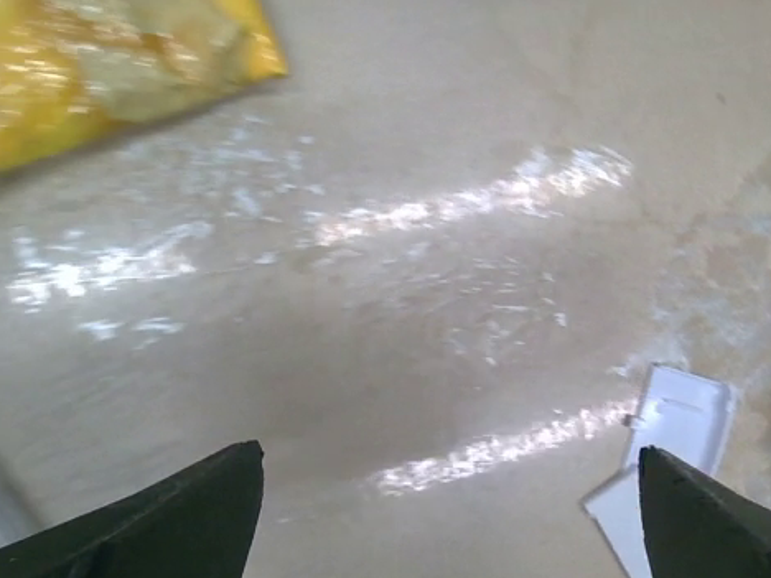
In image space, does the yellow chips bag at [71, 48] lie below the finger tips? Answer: No.
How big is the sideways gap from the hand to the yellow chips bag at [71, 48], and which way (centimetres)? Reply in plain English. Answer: About 10.0 cm left, I think.
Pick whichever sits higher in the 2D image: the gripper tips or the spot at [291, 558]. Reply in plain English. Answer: In the 2D image, the gripper tips appear higher than the spot at [291, 558].
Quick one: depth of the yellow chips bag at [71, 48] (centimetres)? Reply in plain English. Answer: It's roughly 16.8 cm from the lens.
